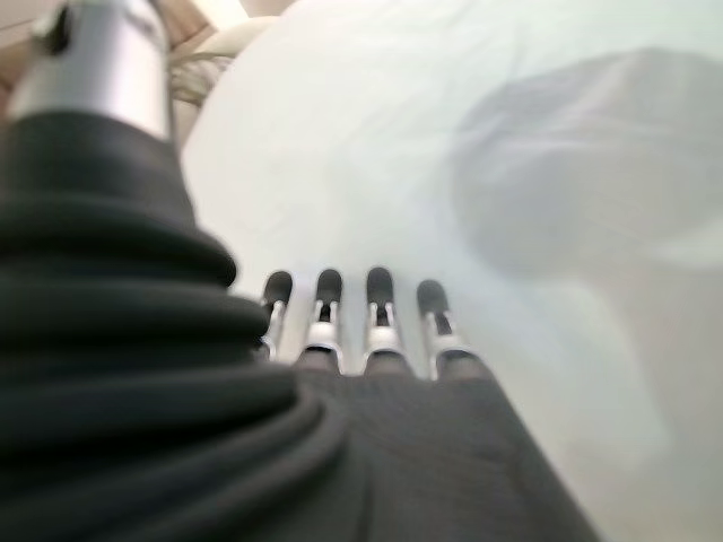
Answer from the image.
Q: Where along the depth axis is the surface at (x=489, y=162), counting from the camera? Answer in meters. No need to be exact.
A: roughly 0.17 m
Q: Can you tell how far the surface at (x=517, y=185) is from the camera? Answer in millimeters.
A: roughly 159 mm
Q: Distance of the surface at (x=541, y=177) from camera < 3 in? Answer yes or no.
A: no
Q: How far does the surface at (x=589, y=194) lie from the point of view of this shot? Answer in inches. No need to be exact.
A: roughly 6 in
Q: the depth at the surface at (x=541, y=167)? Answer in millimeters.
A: roughly 158 mm
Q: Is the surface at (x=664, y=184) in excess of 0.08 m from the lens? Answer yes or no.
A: yes
